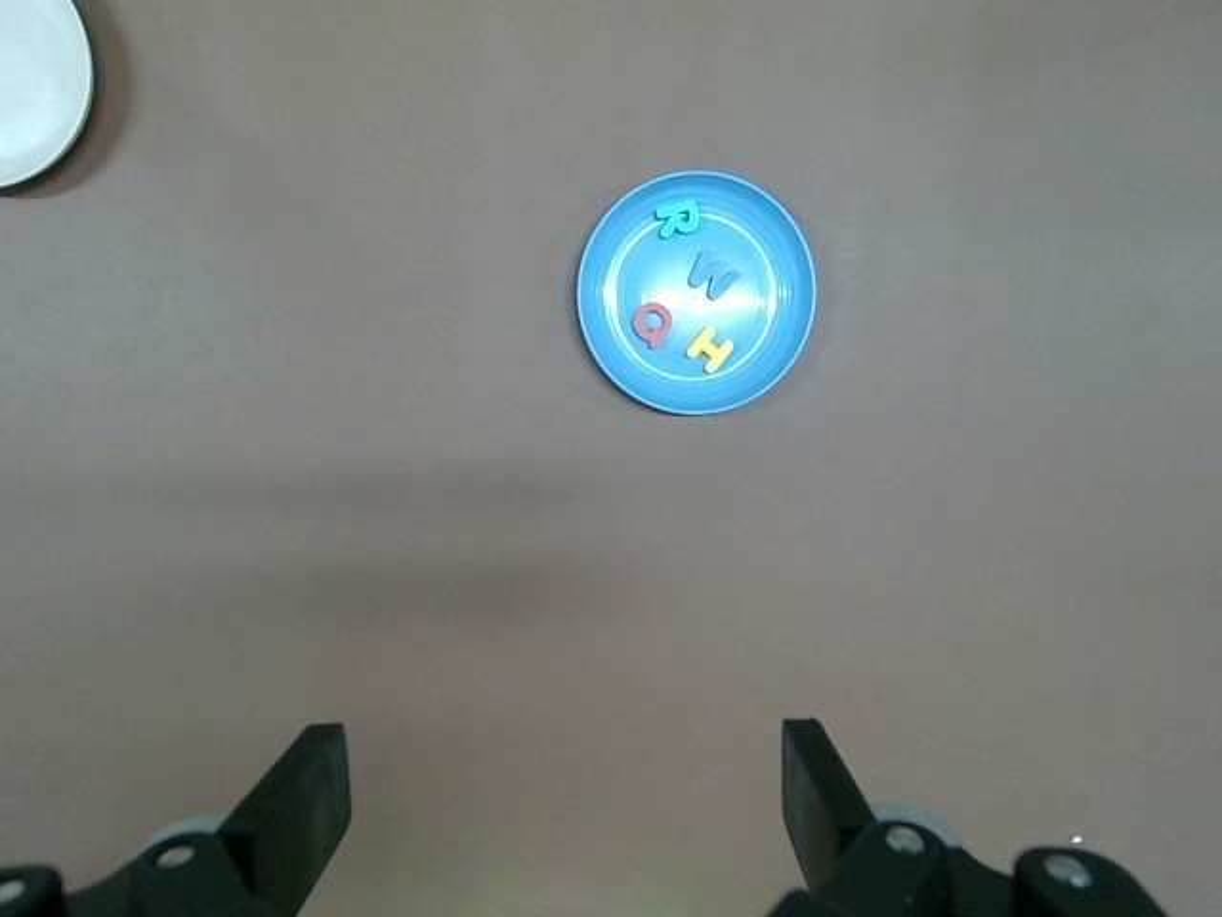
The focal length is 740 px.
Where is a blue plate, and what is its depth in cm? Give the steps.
Position in the image: (697, 268)
Endpoints: (696, 172), (696, 413)
Apparent size = 413 − 172 = 241 px
True size ≈ 19.6 cm
Depth = focal length × true size ÷ apparent size = 740 × 19.6 ÷ 241 = 60.2 cm
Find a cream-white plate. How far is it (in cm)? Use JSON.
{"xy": [44, 42], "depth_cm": 59.3}
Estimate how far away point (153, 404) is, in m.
0.635
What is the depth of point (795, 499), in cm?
65.4
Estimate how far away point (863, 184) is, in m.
0.622
